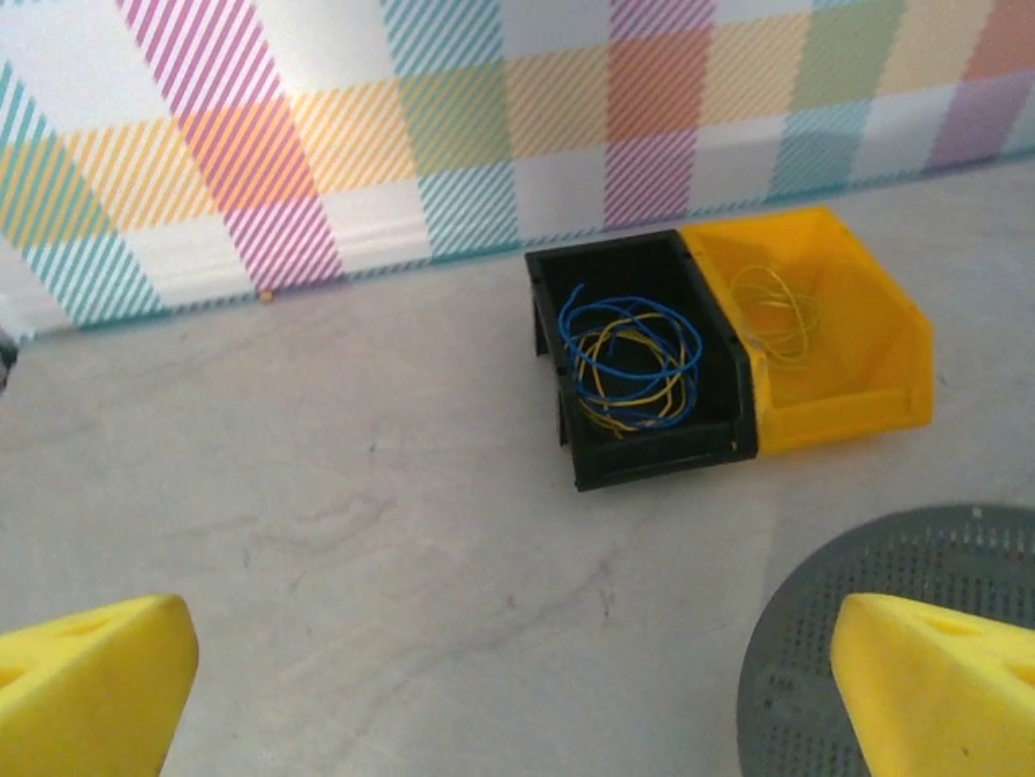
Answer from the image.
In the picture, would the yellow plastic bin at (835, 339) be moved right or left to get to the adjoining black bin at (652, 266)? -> Left
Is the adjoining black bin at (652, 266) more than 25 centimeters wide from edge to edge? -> No
